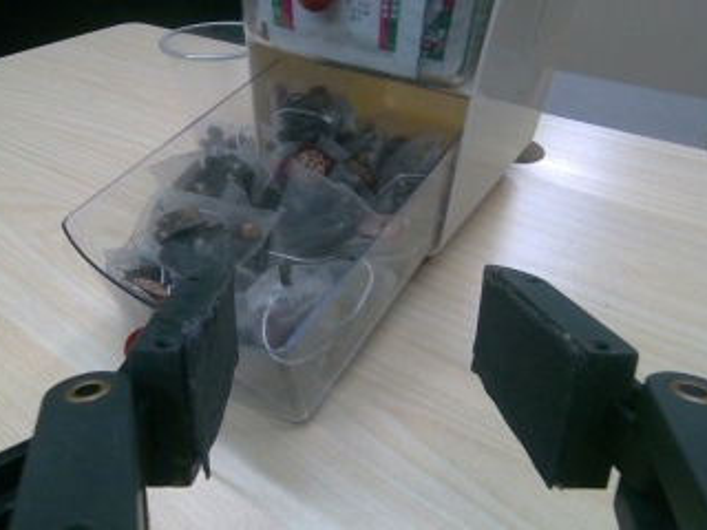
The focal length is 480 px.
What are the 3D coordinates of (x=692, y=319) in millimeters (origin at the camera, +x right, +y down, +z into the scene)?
(172, 28, 259)

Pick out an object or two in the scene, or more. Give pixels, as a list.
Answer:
- clear tray (310, 376)

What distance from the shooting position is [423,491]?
18.2cm

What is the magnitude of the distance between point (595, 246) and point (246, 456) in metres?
0.24

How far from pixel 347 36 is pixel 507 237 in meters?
0.16

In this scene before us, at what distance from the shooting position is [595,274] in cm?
28.0

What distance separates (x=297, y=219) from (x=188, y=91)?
0.426ft

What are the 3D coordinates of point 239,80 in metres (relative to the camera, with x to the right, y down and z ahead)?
(-0.065, -0.105, 0.269)

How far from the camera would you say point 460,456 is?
19.4cm

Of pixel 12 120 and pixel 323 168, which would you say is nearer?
pixel 323 168

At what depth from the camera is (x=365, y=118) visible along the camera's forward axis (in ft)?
0.84

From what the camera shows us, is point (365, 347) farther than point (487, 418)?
Yes

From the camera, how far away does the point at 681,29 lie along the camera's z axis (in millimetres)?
1214

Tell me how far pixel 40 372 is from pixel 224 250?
10.3 cm

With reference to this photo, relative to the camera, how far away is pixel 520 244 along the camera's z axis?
29.8cm

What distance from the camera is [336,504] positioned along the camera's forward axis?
17.6 cm

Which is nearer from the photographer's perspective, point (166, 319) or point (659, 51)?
point (166, 319)

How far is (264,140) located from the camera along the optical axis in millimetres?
246
